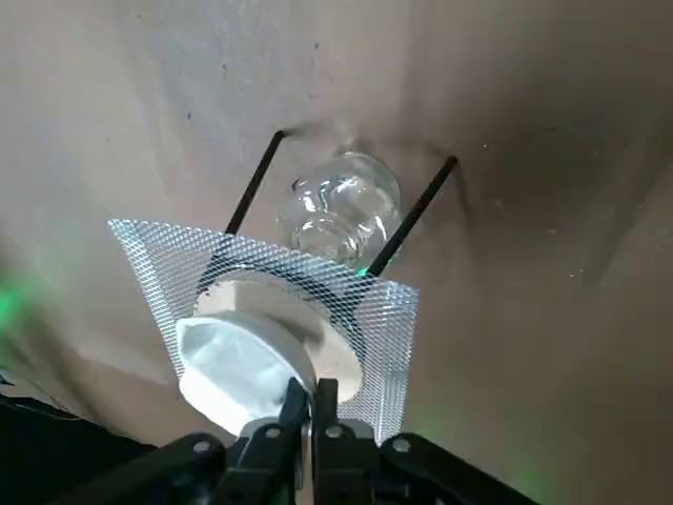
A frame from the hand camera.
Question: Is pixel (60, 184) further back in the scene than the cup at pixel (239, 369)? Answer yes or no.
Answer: yes

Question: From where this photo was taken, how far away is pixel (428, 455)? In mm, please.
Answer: 97 mm

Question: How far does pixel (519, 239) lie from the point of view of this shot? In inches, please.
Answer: 9.9 in

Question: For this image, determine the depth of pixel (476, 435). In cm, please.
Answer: 39.9 cm

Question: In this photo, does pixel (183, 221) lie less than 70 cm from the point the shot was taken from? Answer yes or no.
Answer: yes

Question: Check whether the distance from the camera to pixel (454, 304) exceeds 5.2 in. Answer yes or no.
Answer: yes

